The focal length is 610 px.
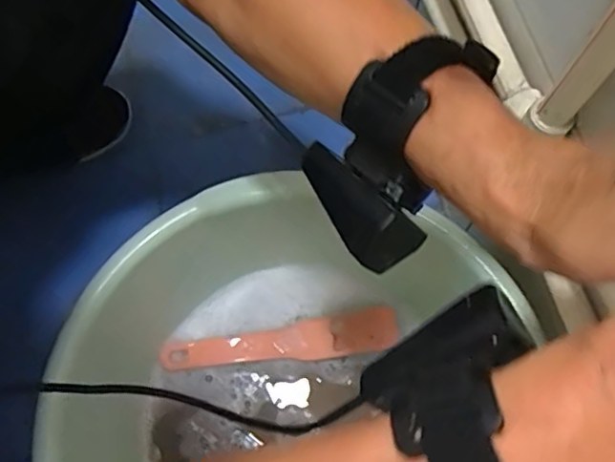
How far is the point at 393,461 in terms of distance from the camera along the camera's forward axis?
197 mm

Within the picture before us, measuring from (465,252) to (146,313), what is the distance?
29.8 centimetres

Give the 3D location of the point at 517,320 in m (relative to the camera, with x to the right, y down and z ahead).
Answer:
(0.089, 0.038, 0.258)

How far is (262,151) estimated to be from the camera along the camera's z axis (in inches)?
27.44

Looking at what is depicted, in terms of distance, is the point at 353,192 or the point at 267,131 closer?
the point at 353,192

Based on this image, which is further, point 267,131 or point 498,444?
point 267,131

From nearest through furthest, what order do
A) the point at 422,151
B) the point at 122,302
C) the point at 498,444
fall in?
1. the point at 498,444
2. the point at 422,151
3. the point at 122,302

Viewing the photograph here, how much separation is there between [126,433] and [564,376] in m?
0.46

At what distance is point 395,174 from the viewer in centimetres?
27.0

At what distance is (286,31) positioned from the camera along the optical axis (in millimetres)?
290

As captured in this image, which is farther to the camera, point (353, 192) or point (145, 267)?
point (145, 267)

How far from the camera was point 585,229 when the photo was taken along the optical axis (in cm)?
18.4

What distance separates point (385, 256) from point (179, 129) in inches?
18.80

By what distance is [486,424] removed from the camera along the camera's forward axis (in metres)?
0.19

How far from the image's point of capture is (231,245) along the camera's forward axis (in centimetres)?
60.4

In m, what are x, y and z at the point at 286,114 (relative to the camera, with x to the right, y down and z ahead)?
(-0.024, -0.135, 0.704)

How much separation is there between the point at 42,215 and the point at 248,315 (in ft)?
0.81

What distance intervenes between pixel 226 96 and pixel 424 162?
1.663 ft

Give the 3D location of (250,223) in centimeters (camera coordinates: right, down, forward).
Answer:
(-5.7, -0.7, 61.0)

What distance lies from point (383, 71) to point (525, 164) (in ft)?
0.24

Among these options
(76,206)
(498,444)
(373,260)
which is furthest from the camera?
(76,206)

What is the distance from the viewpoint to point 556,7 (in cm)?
38.2

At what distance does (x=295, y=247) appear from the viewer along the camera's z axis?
0.61 meters
